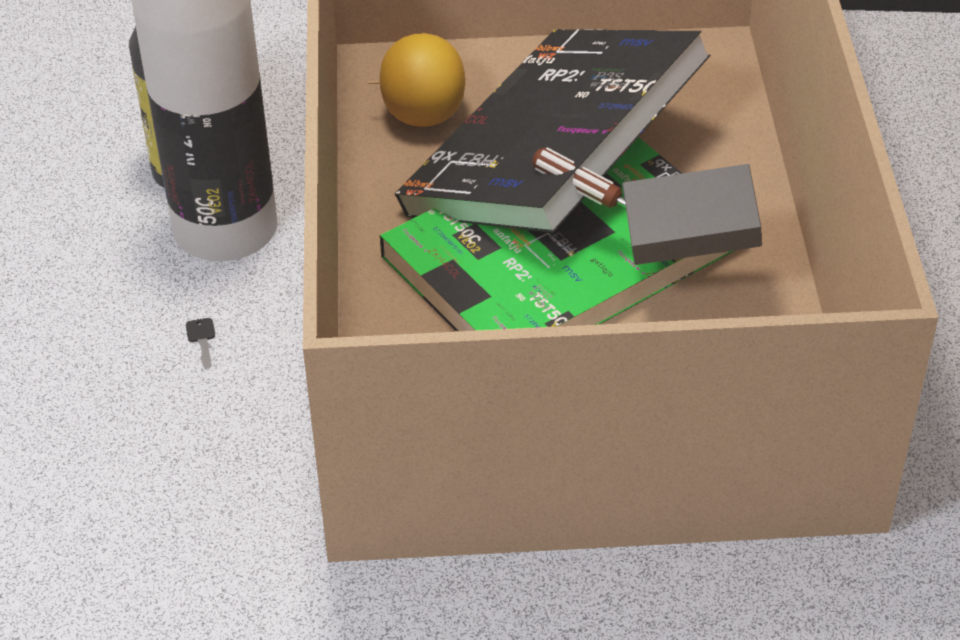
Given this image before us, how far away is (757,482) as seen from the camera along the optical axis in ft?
4.261

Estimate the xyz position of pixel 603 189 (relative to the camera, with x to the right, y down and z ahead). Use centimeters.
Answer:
(9.6, -10.2, 147.7)

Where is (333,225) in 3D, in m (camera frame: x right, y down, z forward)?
(-0.116, -0.075, 1.498)

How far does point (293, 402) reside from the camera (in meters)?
1.442

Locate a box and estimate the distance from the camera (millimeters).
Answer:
(692, 214), 1440 millimeters

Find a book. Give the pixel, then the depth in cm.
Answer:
(560,113), 156.2 cm

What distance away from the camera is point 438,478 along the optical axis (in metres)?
1.277

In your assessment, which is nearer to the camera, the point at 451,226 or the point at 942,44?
the point at 451,226

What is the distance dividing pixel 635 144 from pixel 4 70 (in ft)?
1.925

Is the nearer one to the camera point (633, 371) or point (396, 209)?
point (633, 371)

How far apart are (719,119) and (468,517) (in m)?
0.522

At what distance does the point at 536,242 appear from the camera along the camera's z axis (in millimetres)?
1521

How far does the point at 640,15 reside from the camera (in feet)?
5.715

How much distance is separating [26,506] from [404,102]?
481mm

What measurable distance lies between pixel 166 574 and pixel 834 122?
594 millimetres

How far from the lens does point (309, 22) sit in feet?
4.634

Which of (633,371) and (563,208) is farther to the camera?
(563,208)

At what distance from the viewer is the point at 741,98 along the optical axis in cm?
168.4

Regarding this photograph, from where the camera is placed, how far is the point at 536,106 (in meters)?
1.588
